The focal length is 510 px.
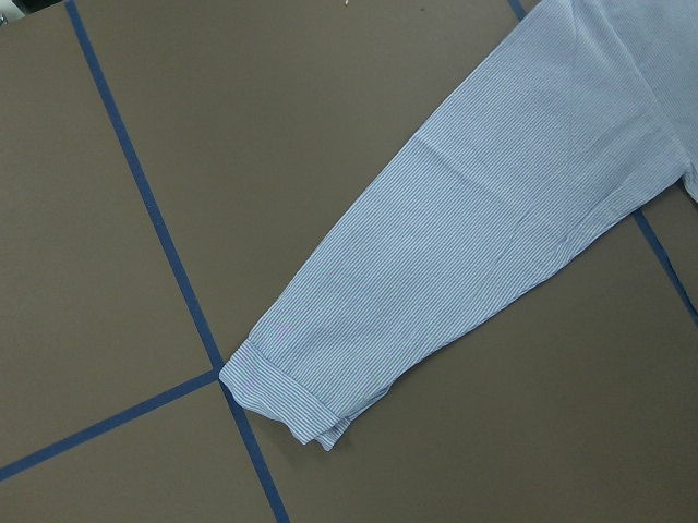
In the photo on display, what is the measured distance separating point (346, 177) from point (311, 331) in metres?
0.146

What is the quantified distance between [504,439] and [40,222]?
45.5cm

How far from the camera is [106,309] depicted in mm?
448

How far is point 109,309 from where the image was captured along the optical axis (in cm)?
44.8

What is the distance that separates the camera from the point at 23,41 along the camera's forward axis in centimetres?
49.4

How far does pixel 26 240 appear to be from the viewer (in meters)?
0.459

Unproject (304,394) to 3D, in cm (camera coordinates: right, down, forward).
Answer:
(-3.8, 11.0, 42.7)

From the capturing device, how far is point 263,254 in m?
0.458

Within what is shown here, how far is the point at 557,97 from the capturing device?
48.3 centimetres

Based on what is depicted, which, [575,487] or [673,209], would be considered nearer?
[575,487]

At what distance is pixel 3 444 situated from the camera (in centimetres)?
42.9

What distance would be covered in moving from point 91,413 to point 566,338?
417 mm

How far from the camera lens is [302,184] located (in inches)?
18.47

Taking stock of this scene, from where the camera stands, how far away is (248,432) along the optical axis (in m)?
0.432

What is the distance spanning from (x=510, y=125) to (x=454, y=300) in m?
0.175

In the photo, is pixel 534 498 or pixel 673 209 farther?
pixel 673 209

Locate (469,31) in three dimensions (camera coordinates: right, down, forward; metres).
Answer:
(0.117, -0.229, 0.497)

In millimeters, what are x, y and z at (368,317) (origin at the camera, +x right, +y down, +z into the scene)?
(16, 47, 447)

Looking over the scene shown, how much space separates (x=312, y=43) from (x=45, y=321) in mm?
357

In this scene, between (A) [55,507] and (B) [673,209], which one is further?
(B) [673,209]

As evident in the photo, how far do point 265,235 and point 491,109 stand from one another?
24.4 cm
